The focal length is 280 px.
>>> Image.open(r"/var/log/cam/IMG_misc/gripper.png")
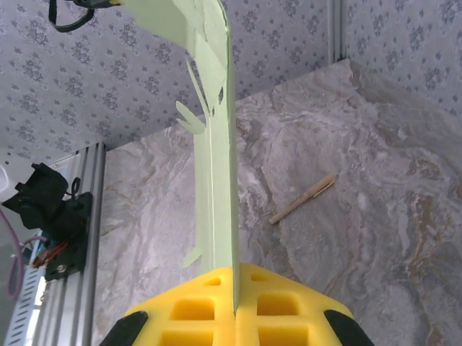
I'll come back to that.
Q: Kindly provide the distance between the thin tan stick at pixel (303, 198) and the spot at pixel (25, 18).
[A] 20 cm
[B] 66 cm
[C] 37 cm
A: B
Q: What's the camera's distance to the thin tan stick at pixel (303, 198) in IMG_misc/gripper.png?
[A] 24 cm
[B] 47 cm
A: B
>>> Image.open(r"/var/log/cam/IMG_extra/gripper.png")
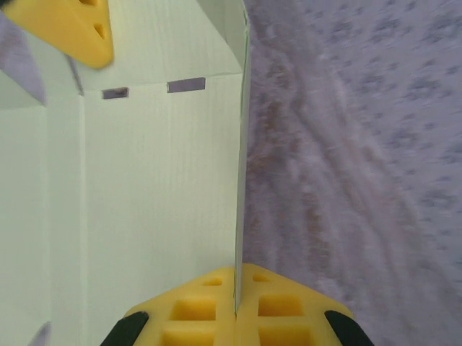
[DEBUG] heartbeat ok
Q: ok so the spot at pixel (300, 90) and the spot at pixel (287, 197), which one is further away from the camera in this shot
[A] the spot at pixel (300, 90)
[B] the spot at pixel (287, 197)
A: A
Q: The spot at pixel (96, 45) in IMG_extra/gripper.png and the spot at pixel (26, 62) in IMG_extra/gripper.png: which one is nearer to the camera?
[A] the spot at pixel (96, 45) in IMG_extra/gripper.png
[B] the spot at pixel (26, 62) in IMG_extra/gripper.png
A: A
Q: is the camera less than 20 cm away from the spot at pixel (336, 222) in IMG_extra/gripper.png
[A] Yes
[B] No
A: B
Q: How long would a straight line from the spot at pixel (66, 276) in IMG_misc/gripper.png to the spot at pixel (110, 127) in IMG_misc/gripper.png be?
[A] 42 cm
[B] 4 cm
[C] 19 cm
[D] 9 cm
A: A
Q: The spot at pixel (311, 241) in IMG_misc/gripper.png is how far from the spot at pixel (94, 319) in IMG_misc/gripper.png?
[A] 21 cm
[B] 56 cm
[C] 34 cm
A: C
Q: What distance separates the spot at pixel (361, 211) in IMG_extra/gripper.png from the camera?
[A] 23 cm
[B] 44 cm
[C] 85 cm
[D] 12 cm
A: B
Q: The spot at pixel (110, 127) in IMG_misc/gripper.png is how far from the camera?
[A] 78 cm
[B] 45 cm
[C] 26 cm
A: A
